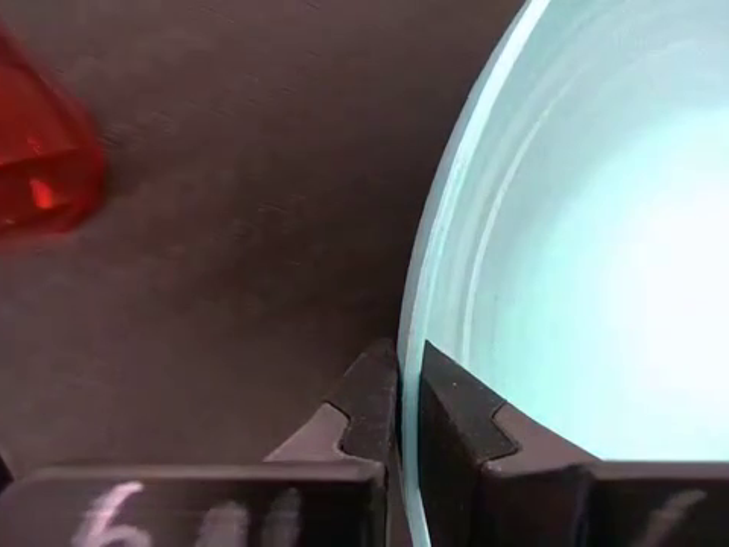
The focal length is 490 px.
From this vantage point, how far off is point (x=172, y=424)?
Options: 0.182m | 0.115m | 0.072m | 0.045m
0.182m
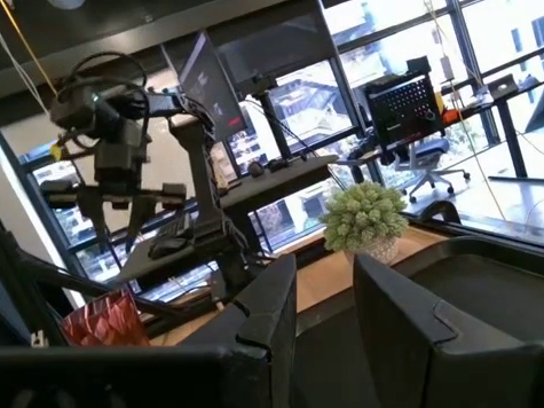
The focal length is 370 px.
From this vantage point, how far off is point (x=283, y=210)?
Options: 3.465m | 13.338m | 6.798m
3.465m
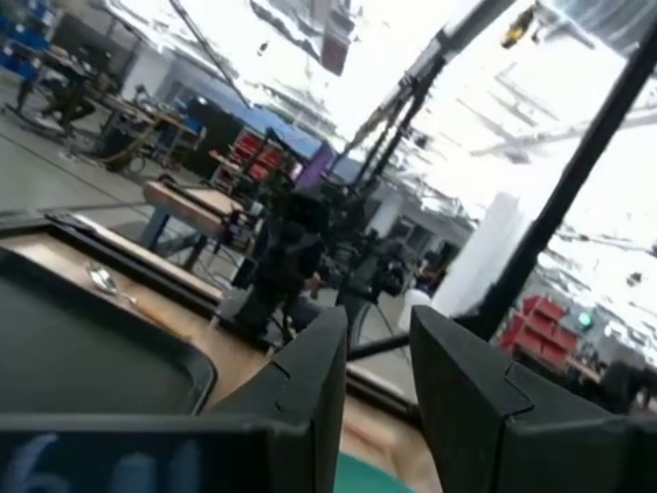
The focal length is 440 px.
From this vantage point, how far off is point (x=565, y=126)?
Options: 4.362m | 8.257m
4.362m
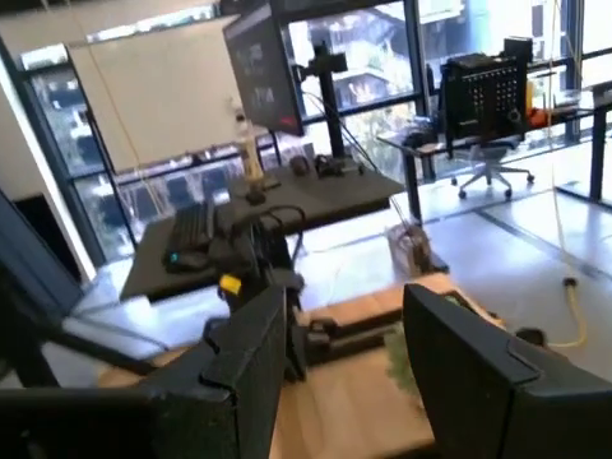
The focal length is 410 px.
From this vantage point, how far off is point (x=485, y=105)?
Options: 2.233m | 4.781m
2.233m
